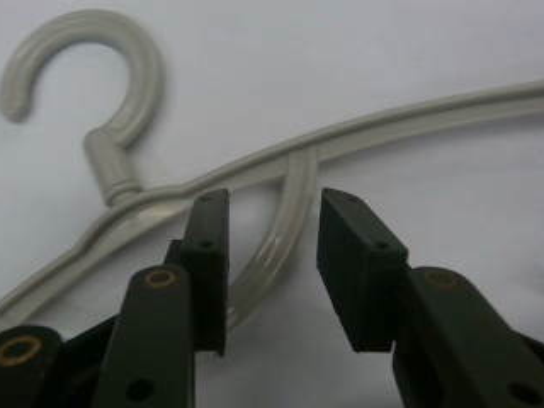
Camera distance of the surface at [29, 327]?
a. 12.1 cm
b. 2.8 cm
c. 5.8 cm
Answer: c
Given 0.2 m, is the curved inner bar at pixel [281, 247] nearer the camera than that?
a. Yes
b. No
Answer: a
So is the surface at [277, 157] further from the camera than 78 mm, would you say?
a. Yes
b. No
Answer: a
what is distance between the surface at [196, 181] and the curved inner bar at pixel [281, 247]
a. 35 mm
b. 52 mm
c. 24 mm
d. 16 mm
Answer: a
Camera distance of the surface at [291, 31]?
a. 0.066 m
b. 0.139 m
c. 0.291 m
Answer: b
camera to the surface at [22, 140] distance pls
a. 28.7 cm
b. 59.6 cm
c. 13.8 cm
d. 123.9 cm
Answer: c
